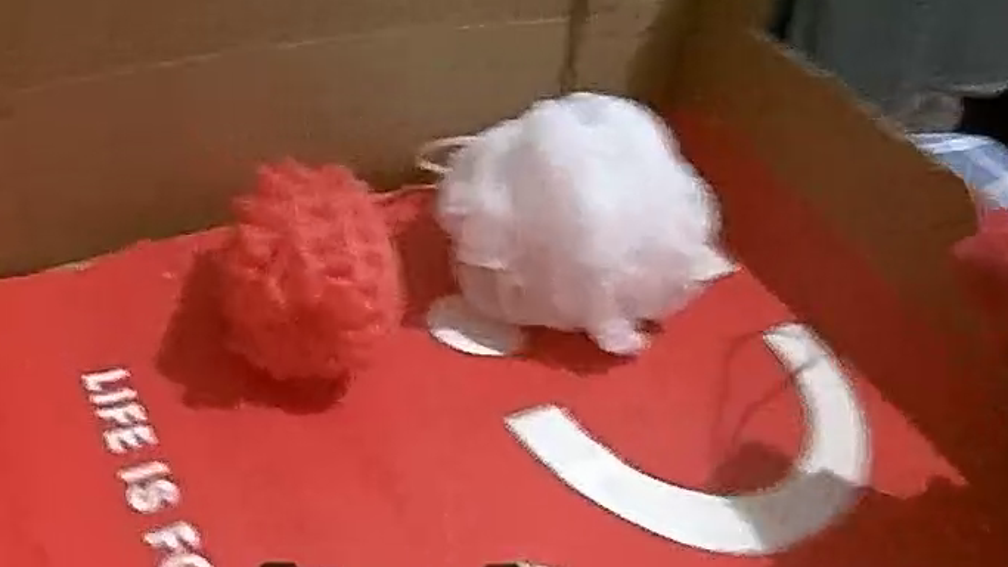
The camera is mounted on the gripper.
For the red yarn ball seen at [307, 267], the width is 5.0 centimeters.
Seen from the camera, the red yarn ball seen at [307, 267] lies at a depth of 23.0 centimeters.
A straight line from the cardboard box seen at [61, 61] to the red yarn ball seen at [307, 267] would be 10.4 centimeters long.
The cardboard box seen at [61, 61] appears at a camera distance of 25.0 centimeters.
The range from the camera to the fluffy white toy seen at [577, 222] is 26.1 centimeters.
